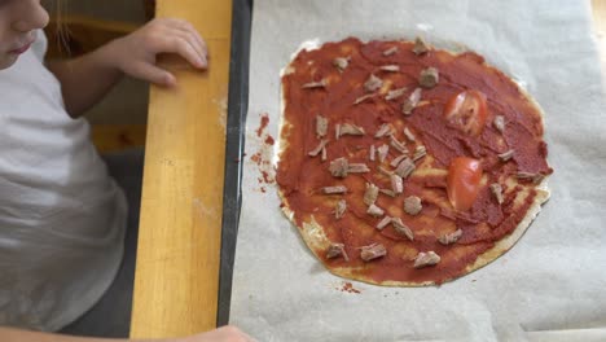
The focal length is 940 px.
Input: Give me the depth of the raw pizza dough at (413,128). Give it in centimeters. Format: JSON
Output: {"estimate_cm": 101.5}
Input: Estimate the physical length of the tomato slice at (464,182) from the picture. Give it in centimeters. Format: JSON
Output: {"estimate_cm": 5.5}
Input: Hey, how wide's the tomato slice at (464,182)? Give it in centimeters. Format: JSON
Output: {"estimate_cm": 3.2}
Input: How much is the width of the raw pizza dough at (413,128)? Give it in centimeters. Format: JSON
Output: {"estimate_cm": 29.5}
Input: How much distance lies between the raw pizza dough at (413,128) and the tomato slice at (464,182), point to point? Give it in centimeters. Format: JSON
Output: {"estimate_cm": 8.8}
